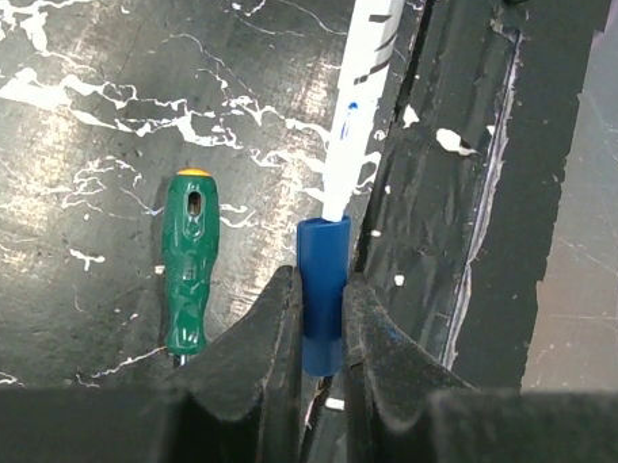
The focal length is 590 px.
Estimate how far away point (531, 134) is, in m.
0.374
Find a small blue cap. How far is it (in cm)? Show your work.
Position in the image: (323, 236)
Endpoints: (323, 219), (323, 375)
Size in the image = 375 - 219 = 156 px
Physical size ≈ 3.6 cm
Distance from the camera = focal length · physical size / size in the image = 590 · 3.6 / 156 = 13.6 cm
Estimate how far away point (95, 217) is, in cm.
28.4
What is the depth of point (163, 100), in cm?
30.0
